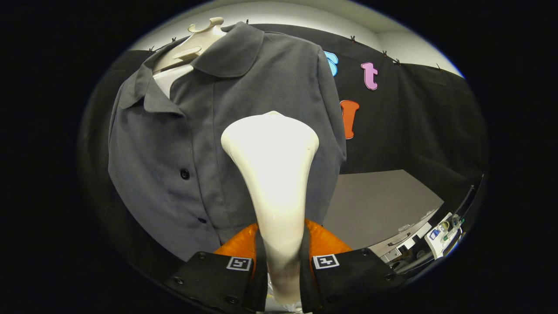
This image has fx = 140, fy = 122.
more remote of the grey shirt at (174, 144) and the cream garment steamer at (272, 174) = the grey shirt
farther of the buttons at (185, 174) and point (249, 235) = the buttons at (185, 174)
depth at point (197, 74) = 127 mm
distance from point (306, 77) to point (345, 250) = 240 mm
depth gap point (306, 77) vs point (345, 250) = 100 mm
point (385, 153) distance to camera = 1159 mm
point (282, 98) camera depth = 177 mm
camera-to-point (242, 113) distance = 169 mm
